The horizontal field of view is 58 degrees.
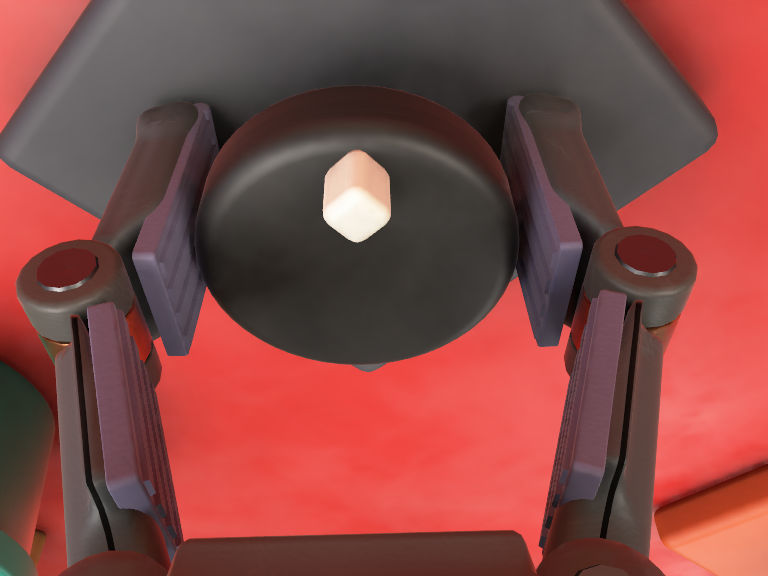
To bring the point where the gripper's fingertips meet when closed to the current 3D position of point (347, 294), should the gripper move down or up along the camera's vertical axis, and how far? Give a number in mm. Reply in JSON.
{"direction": "down", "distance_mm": 21}

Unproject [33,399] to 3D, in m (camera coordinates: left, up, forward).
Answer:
(0.111, -0.035, 0.221)

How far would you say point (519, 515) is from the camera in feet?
0.97

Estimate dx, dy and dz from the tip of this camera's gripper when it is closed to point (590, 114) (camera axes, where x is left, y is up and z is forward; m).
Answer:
(-0.045, 0.015, 0.004)

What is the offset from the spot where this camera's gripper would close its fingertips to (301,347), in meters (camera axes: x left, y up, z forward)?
(0.011, -0.031, -0.002)

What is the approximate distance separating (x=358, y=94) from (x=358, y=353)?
2.00 inches

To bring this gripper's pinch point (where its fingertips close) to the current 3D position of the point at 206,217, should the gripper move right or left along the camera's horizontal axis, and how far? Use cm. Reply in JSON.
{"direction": "left", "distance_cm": 2.4}

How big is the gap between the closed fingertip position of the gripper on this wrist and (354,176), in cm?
3.8

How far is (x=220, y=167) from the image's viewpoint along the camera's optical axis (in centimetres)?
11.0

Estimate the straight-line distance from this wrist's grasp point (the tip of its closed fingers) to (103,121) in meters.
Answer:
0.05

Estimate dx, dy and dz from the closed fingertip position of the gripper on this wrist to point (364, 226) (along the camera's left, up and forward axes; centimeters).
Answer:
(-0.2, -1.1, -3.7)

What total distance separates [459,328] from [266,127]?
0.05 m

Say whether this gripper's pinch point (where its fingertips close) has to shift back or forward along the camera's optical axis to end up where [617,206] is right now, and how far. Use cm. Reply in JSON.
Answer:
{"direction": "forward", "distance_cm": 2.1}

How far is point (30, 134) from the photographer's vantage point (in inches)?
5.49

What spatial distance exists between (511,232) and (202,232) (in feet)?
0.17

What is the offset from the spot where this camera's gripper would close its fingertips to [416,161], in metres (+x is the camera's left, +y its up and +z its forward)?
(-0.009, -0.001, -0.031)

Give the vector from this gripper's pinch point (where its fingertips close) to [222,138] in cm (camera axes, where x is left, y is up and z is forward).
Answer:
(2.8, 1.0, 0.6)

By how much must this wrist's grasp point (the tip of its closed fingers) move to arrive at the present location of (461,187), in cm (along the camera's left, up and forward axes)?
(-1.6, -0.4, -2.8)

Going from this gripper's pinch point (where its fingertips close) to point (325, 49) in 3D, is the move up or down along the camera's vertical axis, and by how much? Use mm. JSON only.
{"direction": "up", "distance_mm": 24}

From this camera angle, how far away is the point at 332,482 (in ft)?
0.90
